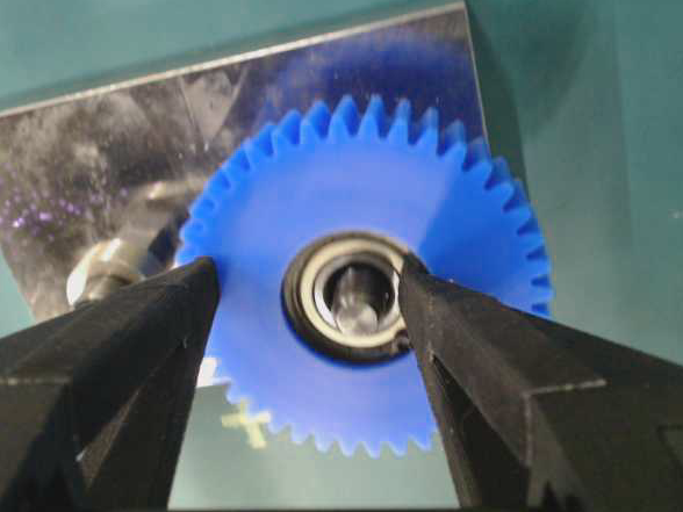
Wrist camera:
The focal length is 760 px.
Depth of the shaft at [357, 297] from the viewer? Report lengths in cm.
16.5 cm
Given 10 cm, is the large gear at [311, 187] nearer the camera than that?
nope
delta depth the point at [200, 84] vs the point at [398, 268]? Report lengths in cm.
3.3 cm
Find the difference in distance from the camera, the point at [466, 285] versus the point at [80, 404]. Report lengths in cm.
7.9 cm
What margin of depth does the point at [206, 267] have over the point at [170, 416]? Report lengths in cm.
2.4 cm
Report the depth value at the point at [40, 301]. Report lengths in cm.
23.4 cm
